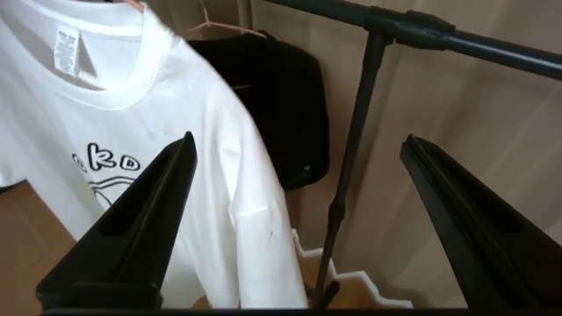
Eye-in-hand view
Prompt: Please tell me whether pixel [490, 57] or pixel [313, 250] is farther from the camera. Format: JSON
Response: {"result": "pixel [313, 250]"}

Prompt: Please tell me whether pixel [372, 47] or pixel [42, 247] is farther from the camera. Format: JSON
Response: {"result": "pixel [42, 247]"}

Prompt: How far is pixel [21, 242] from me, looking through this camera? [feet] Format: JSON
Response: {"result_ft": 4.9}

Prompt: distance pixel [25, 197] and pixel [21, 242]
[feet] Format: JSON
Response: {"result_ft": 1.1}

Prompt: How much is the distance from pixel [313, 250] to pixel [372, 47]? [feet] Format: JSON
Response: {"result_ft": 3.8}

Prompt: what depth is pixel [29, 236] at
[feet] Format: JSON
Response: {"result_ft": 4.9}

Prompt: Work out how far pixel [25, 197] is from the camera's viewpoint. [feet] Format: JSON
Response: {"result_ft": 5.5}

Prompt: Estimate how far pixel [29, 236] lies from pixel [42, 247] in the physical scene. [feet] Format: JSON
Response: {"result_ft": 0.4}

